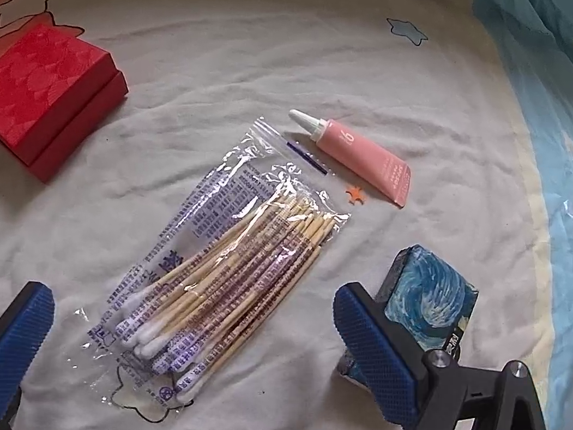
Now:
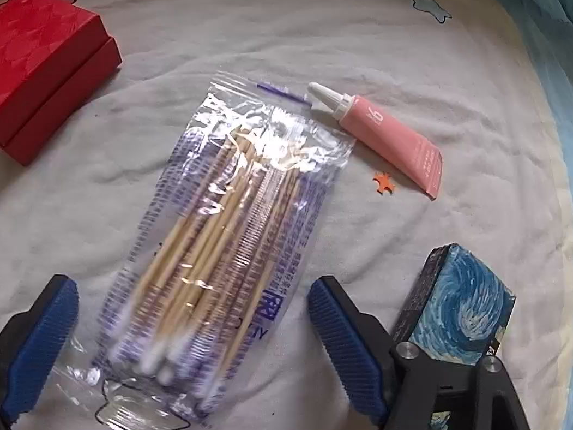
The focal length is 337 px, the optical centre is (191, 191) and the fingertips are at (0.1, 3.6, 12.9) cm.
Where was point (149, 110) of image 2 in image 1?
[153, 135]
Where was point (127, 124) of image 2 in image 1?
[135, 148]
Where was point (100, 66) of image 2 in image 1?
[110, 96]
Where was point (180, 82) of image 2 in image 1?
[179, 110]
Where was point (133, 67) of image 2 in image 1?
[138, 96]
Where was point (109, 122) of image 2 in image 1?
[119, 146]
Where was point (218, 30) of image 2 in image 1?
[212, 62]
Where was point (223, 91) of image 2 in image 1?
[216, 119]
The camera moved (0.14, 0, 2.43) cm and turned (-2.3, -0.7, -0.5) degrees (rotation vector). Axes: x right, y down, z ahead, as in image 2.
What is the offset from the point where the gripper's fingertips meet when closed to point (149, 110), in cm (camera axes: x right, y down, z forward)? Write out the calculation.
Match in image 1: (153, 135)
Lens distortion: too large to triangulate
Depth ≈ 13.7 cm
Right of the camera = (x - centre x) * depth / focal length = (149 - 191) * 13.7 / 337 = -1.7 cm
Down from the camera = (y - centre y) * depth / focal length = (110 - 191) * 13.7 / 337 = -3.3 cm
From the fingertips = (right, down, depth) - fingertips = (-1.7, -3.3, 13.7) - (0.1, 3.6, 12.9) = (-1.8, -6.9, 0.8) cm
Between the fingers? no
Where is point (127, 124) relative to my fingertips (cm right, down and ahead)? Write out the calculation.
Match in image 1: (135, 148)
Lens distortion: small
Without the rotation = (135, 148) rotated by (2.3, 0.7, 0.5) degrees = (139, 134)
Disparity in x = 139 - 127 = 12 px
Pixels from centre = 139 - 191 = -52 px
Depth = (focal length * move right - pixels from centre * move ahead) / disparity = (337 * 0.14 - (-52) * 2.43) / 12 = (47.18 - (-126.36)) / 12 = 173.54 / 12 = 14.5 cm
Right of the camera ≈ -2.8 cm
Down from the camera ≈ -3.0 cm
From the fingertips = (right, down, depth) - fingertips = (-2.8, -3.0, 14.5) - (0.1, 3.6, 12.9) = (-2.9, -6.6, 1.6) cm
Between the fingers? no
